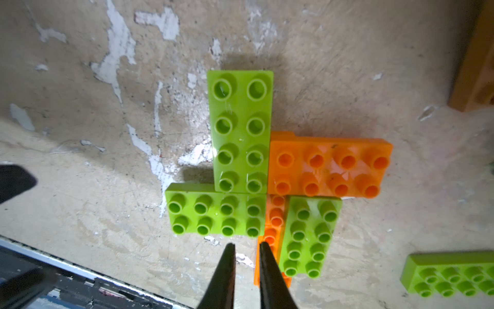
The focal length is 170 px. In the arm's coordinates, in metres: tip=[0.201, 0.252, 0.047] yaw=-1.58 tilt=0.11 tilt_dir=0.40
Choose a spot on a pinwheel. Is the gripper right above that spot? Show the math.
Pinwheel: at (267, 192)
Where the gripper would land: (248, 230)
Error right in the image ≈ 0.012 m
Error up in the image ≈ 0.025 m
Image right, in the arm's axes = (cos(yaw), sin(yaw)) = (cos(-1.58), sin(-1.58)) = (-0.009, -1.000)
Image up, in the arm's axes = (-sin(yaw), cos(yaw)) = (1.000, -0.009)
Move = error right · image right + error up · image up = 0.012 · (-0.009, -1.000) + 0.025 · (1.000, -0.009) = (0.025, -0.012) m
Target = tip + move = (0.201, 0.252) + (0.025, -0.012) = (0.226, 0.240) m
Length of the move = √(0.025² + (-0.012)²) = 0.028 m
Lined up (within 0.02 m)? 0.028 ≥ 0.02, so no
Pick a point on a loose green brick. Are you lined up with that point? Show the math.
Loose green brick: at (451, 273)
Where the gripper would land: (248, 230)
Error right in the image ≈ 0.157 m
Error up in the image ≈ -0.045 m
Image right, in the arm's axes = (cos(yaw), sin(yaw)) = (cos(-1.58), sin(-1.58)) = (-0.009, -1.000)
Image up, in the arm's axes = (-sin(yaw), cos(yaw)) = (1.000, -0.009)
Move = error right · image right + error up · image up = 0.157 · (-0.009, -1.000) + (-0.045) · (1.000, -0.009) = (-0.046, -0.157) m
Target = tip + move = (0.201, 0.252) + (-0.046, -0.157) = (0.155, 0.095) m
Length of the move = √((-0.046)² + (-0.157)²) = 0.164 m
Lined up (within 0.02 m)? 0.164 ≥ 0.02, so no
